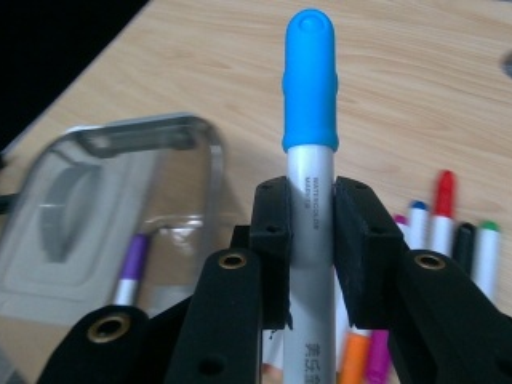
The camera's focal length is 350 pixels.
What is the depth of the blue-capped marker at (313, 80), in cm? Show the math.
Actual span ≈ 1.6 cm
Edge pixels: (282, 80), (336, 80)
Apparent span = 336 - 282 = 54 px
Distance = focal length × actual span / apparent span = 350 × 1.6 / 54 = 10.4 cm
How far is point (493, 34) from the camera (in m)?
0.376
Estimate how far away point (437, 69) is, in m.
0.372
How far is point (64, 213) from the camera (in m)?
0.397
